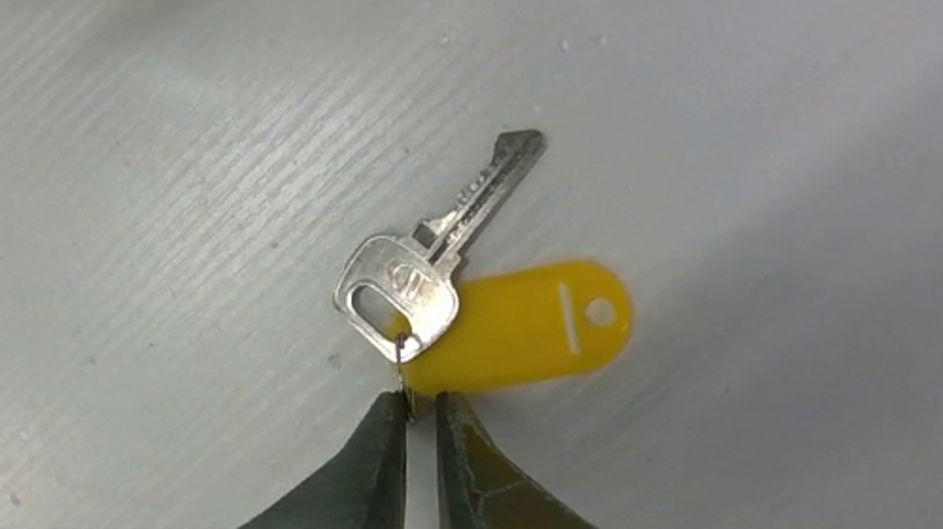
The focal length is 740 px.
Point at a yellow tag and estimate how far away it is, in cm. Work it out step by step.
Location: (554, 320)
Endpoints: (437, 342), (631, 307)
Apparent span = √((631 - 437)² + (342 - 307)²) = 197 px
True span ≈ 3.9 cm
Depth = focal length × true span / apparent span = 740 × 3.9 / 197 = 14.6 cm
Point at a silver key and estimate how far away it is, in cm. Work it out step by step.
Location: (407, 271)
Endpoints: (360, 331), (545, 145)
Apparent span = √((545 - 360)² + (331 - 145)²) = 262 px
True span ≈ 5.2 cm
Depth = focal length × true span / apparent span = 740 × 5.2 / 262 = 14.7 cm
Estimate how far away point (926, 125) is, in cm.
13.3
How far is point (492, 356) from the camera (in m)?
0.149
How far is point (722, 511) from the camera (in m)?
0.147
